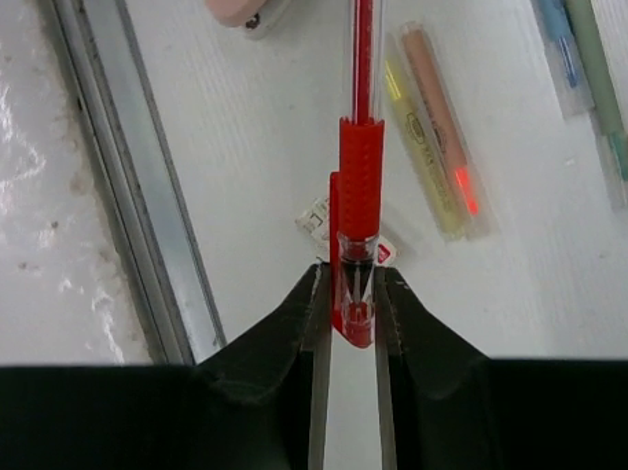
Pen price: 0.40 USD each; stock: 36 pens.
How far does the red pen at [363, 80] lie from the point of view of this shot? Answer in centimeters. 11.4
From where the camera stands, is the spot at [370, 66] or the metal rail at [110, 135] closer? spot at [370, 66]
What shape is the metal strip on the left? It is long, straight and narrow.
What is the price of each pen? Each pen costs 0.40 USD.
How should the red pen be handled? Hold it gently but firmly around the barrel so it doesn't slip or crack.
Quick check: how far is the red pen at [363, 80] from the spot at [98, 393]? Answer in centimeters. 9.3
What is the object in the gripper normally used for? Writing or drawing
